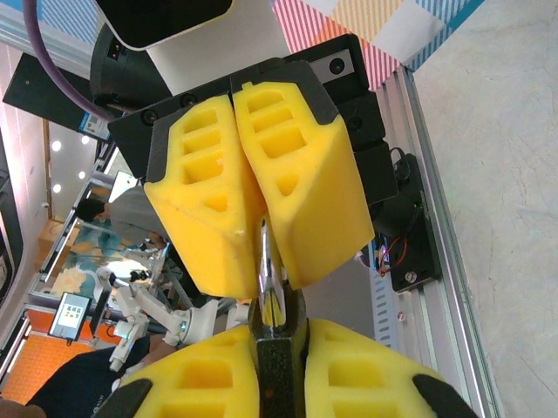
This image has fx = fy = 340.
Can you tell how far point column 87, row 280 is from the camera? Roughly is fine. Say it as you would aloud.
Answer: Three hundred fifty-nine centimetres
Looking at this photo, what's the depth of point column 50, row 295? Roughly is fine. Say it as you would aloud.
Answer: Three hundred thirty-eight centimetres
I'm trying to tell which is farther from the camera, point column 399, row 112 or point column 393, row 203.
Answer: Point column 399, row 112
